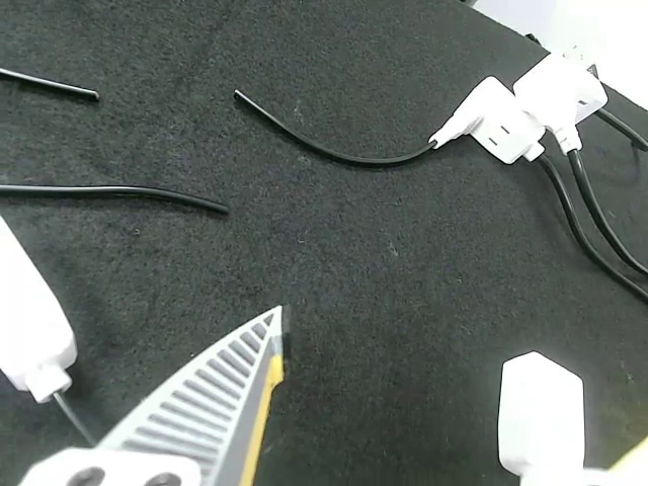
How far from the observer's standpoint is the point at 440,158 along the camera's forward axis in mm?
268

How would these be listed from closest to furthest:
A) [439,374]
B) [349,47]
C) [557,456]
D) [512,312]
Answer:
[557,456]
[439,374]
[512,312]
[349,47]

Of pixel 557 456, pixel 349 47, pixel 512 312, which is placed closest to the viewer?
pixel 557 456

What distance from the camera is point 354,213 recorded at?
225 millimetres

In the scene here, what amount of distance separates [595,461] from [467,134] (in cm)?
18.8

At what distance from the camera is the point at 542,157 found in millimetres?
299

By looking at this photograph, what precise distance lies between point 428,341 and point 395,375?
25mm

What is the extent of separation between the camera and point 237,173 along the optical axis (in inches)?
8.23

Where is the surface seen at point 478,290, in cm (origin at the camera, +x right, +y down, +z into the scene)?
(8.4, 2.5, 23.3)

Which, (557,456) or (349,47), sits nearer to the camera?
(557,456)

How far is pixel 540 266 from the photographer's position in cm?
25.9

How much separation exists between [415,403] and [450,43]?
0.26 metres

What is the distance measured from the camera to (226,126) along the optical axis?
0.718 ft

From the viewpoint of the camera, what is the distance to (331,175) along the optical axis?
23.0 centimetres

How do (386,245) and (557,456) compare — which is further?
(386,245)

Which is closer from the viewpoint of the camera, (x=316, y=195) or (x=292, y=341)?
(x=292, y=341)

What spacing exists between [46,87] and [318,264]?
0.14 meters

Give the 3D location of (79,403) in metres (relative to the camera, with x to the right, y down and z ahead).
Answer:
(-0.074, 0.052, 0.146)

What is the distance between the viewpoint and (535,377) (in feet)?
0.61

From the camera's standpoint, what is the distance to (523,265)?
254 mm

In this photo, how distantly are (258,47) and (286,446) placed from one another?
0.657 ft

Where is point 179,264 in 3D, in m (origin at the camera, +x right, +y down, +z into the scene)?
(-0.052, 0.010, 0.179)
